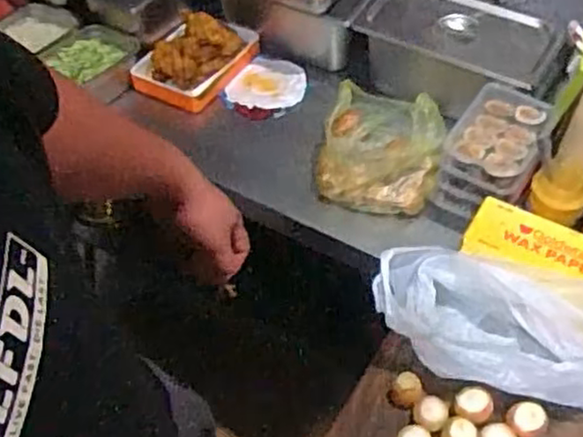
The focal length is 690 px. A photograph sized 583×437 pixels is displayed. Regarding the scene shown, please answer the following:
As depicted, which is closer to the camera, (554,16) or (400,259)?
(400,259)

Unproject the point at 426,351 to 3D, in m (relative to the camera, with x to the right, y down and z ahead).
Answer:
(0.156, 0.153, 0.793)

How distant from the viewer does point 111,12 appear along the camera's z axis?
121.9cm

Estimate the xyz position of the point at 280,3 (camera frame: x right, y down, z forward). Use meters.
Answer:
(-0.018, -0.376, 1.202)

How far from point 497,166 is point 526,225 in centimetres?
9.0

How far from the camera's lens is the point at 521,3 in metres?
1.12

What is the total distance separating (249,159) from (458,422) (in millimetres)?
556

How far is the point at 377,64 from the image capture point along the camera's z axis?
1.22 m

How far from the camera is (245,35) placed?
4.201 feet

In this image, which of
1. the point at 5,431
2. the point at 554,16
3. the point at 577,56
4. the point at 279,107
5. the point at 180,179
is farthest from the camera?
the point at 279,107

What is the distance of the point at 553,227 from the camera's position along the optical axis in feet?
3.01

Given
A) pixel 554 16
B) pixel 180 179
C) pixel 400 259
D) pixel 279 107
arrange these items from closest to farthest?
pixel 180 179 < pixel 400 259 < pixel 554 16 < pixel 279 107

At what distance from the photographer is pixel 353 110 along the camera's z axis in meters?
1.13

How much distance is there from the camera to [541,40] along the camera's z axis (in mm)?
1086

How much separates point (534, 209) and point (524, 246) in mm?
94

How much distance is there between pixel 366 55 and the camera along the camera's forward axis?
47.19 inches

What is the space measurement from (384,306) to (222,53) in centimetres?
59.7

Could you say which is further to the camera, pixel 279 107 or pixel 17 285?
pixel 279 107

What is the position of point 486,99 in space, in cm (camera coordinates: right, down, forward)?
(28.9, -17.7, 102.0)

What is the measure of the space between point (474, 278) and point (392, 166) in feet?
0.76

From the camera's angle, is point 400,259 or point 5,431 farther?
point 400,259

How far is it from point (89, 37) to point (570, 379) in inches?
38.20

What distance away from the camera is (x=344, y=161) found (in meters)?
1.03
